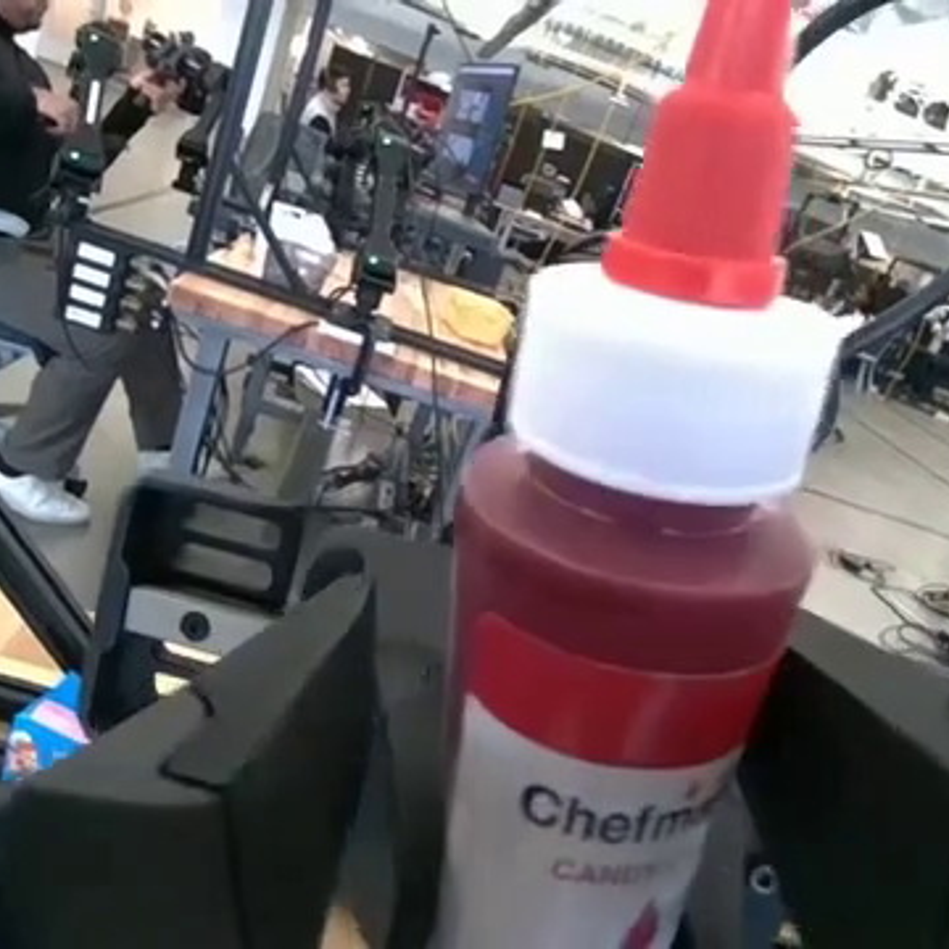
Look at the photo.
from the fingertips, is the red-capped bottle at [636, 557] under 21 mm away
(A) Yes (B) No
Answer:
B
